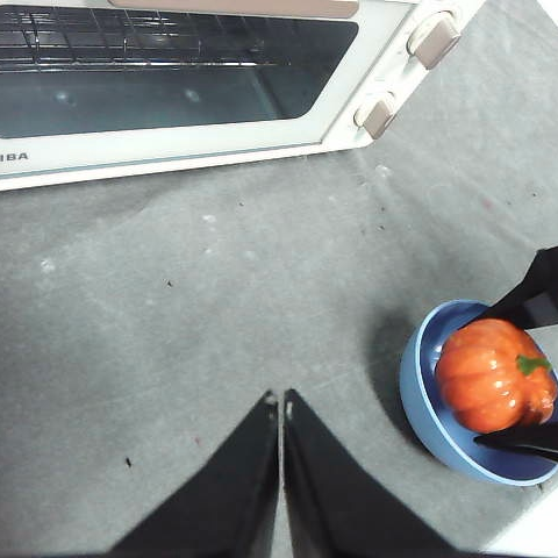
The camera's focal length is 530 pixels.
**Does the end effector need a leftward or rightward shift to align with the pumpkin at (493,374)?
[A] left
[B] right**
B

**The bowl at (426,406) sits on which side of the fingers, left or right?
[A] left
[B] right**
B

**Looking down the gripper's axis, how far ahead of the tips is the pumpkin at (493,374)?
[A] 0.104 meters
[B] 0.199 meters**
B

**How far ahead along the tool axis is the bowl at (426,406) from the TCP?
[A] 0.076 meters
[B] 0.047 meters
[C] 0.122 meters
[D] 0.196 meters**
D

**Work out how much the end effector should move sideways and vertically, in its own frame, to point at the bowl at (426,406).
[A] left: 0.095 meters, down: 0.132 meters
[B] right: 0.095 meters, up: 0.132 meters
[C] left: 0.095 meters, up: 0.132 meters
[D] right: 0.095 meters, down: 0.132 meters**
D

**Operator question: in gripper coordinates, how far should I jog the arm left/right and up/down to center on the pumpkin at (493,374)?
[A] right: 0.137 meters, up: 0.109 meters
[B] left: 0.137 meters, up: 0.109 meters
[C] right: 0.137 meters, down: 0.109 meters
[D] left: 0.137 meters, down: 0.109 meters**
C

